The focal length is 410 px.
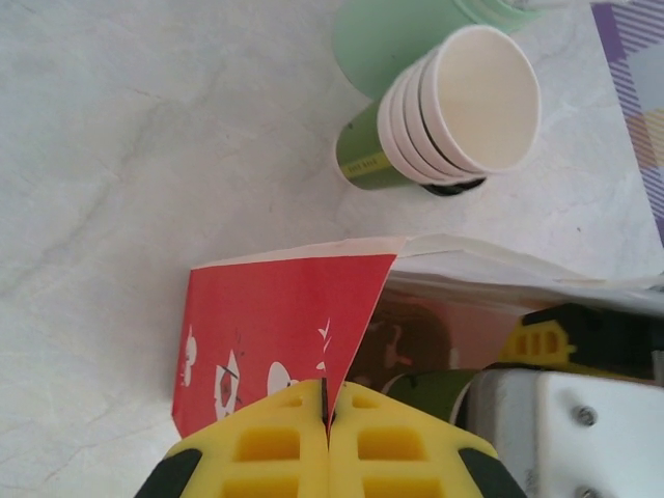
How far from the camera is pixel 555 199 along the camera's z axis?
19.81 inches

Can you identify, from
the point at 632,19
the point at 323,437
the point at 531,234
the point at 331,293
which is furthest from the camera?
the point at 632,19

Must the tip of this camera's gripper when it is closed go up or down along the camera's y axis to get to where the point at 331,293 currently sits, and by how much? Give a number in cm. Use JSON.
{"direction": "up", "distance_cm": 2.5}

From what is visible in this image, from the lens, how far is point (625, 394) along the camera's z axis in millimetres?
111

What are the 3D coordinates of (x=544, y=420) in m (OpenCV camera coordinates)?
(0.058, 0.045, 0.108)

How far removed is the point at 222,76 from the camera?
1.085 feet

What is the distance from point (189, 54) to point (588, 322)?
1.062 feet

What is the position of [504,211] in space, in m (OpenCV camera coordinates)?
(0.205, -0.045, 0.465)

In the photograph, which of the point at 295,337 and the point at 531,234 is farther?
the point at 531,234

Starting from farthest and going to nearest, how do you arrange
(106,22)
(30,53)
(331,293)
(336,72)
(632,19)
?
(632,19)
(336,72)
(106,22)
(30,53)
(331,293)

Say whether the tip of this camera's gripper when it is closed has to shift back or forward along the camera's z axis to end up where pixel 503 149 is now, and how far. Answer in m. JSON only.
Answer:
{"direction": "forward", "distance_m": 0.156}

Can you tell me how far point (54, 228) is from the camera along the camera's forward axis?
27.7cm

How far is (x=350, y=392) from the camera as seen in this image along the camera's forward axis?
8.3 cm

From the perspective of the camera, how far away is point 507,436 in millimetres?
113

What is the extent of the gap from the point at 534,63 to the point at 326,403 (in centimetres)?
55.3

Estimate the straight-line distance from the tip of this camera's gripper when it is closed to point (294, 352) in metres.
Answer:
0.022

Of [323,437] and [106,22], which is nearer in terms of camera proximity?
[323,437]

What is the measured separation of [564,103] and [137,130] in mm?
506

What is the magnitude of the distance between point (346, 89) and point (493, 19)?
0.485 feet

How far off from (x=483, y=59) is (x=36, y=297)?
0.335 m

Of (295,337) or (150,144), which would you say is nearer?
(295,337)

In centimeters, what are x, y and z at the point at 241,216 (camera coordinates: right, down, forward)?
(-6.9, -2.8, 33.4)

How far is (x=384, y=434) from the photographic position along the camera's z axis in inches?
2.82

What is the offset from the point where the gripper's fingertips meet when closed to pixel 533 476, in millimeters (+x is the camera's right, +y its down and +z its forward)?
(53, 24, 13)

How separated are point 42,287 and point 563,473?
30.7cm

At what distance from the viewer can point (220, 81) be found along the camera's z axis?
0.330 metres

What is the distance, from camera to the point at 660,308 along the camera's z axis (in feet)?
0.508
